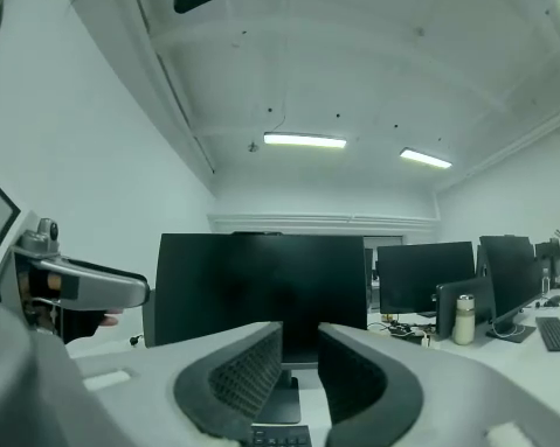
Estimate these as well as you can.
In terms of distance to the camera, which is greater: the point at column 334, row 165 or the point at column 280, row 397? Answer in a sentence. The point at column 334, row 165 is deeper.
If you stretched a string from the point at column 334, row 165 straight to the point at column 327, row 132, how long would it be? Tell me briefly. Somewhere around 0.92 meters.
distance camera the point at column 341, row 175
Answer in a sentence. The camera is 3.79 meters from the point at column 341, row 175.
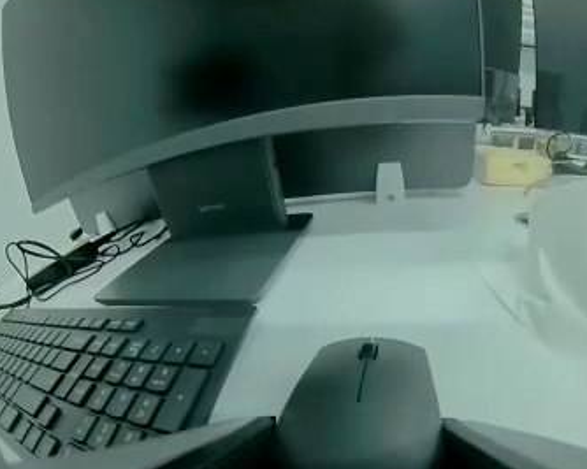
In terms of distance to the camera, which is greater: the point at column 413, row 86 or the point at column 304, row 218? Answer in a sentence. The point at column 304, row 218 is deeper.
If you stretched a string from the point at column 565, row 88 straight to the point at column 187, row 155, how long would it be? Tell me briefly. Somewhere around 0.78 meters.
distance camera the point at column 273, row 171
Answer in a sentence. The camera is 0.29 meters from the point at column 273, row 171.
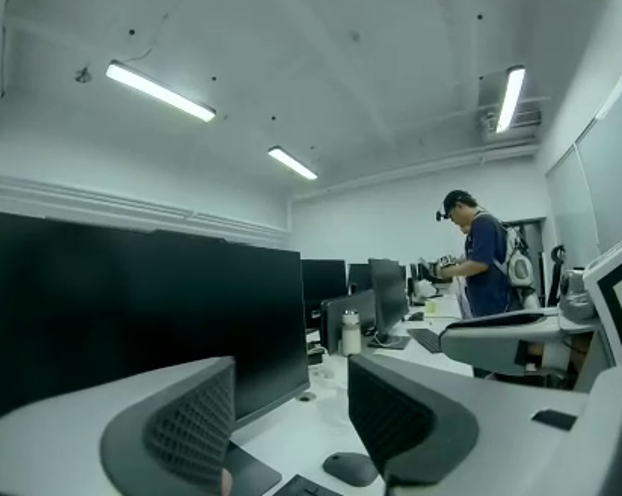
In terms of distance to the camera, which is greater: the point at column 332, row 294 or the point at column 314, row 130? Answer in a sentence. The point at column 314, row 130 is deeper.
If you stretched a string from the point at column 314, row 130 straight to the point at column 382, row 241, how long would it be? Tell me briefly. Somewhere around 2.37 meters.
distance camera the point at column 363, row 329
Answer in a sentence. The camera is 1.32 meters from the point at column 363, row 329.
